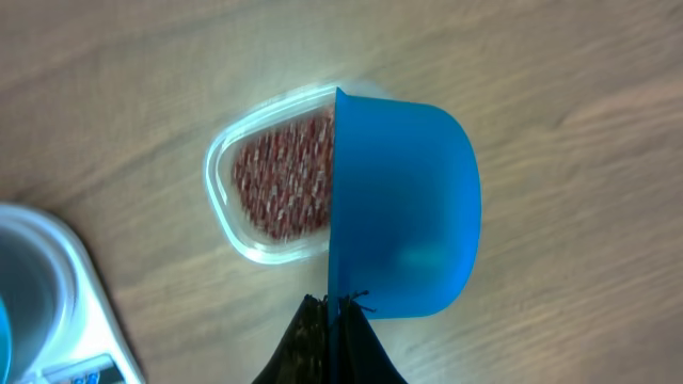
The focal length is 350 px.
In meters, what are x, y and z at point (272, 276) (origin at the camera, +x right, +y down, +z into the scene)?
(-0.065, 0.086, 0.345)

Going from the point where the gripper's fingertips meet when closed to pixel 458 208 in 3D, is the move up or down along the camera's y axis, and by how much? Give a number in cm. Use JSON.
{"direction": "up", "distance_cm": 3.0}

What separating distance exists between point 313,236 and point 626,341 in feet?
1.19

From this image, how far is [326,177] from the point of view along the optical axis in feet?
0.95

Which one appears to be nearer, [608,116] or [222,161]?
[222,161]

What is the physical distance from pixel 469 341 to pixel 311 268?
18.4cm

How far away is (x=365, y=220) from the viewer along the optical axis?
90mm

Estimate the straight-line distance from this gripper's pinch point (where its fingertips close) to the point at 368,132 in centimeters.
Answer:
5.2

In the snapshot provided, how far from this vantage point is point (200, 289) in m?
0.34

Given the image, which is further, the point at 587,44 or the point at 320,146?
the point at 587,44

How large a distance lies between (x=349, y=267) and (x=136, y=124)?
0.32 metres

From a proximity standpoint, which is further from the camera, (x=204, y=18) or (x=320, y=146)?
(x=204, y=18)

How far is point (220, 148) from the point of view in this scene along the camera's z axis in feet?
0.87

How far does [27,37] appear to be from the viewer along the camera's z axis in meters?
0.32

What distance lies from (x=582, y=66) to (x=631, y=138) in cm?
9.0

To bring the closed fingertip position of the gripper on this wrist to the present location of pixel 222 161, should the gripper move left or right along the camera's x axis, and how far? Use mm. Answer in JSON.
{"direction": "left", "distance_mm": 92}

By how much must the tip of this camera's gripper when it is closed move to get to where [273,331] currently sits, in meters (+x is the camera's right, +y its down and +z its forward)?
(-0.065, 0.108, 0.255)

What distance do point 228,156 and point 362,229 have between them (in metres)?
0.22

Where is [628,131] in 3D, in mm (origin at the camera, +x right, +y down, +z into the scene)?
(296, -60, 350)

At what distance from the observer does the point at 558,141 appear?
1.140ft

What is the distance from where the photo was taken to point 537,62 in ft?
1.12

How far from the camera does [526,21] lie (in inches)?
13.32

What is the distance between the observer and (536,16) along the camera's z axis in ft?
1.11

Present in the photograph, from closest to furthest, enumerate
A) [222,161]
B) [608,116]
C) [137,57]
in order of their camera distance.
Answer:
[222,161] < [137,57] < [608,116]

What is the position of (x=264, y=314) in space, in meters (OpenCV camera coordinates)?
(-0.075, 0.125, 0.348)

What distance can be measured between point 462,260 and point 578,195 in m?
0.33

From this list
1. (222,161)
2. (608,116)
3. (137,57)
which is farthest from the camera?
(608,116)
